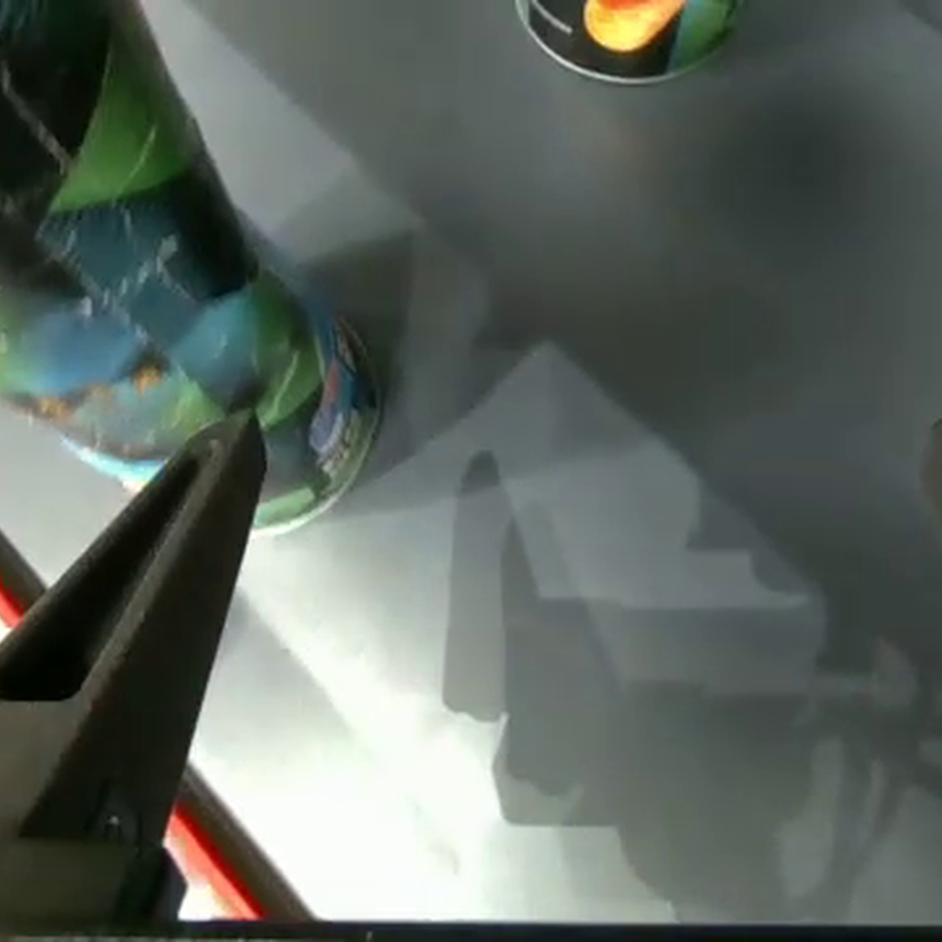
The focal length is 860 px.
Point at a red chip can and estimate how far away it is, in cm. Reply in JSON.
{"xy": [621, 43], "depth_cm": 25.1}
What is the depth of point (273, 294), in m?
0.155
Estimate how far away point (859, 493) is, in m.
0.232
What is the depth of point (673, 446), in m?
0.236
